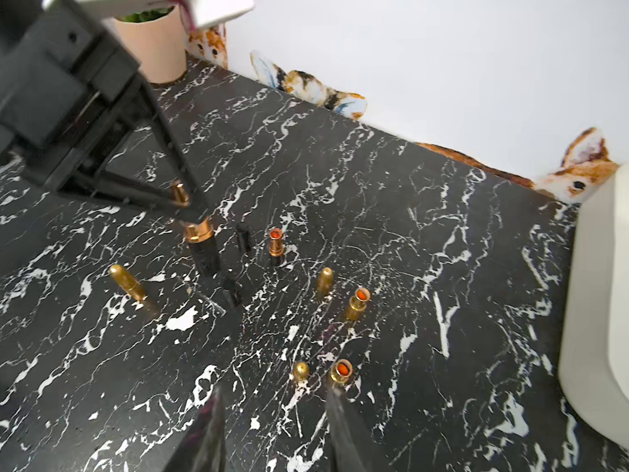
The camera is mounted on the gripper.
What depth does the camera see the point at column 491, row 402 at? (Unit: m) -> Close to 0.346 m.
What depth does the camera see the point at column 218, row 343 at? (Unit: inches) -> Around 13.5 in.
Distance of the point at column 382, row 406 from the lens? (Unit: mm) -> Maybe 329 mm.
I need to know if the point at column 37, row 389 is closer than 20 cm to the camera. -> no
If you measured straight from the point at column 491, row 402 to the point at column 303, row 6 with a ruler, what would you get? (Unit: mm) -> I get 647 mm.
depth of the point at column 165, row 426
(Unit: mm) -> Around 289 mm.
